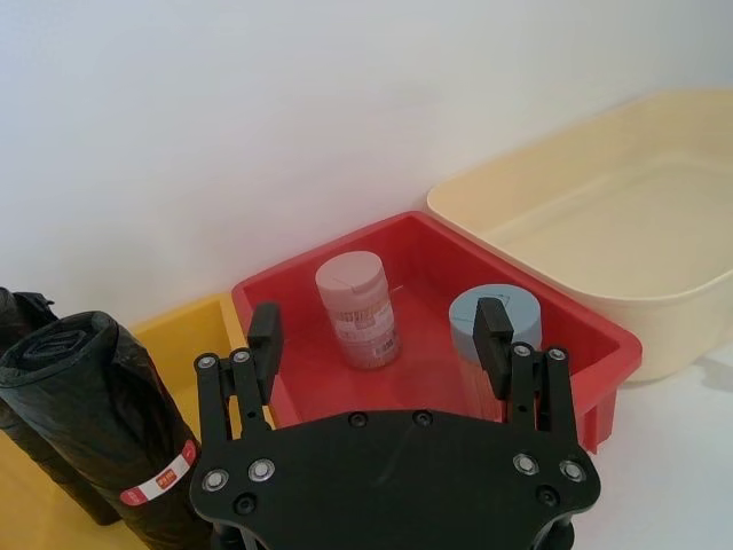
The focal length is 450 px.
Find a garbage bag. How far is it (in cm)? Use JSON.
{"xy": [80, 378], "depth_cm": 16.4}
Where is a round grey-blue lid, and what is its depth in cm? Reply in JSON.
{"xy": [520, 303], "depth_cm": 25.5}
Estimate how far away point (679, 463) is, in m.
0.248
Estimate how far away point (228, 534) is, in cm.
9.8
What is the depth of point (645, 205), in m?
0.489
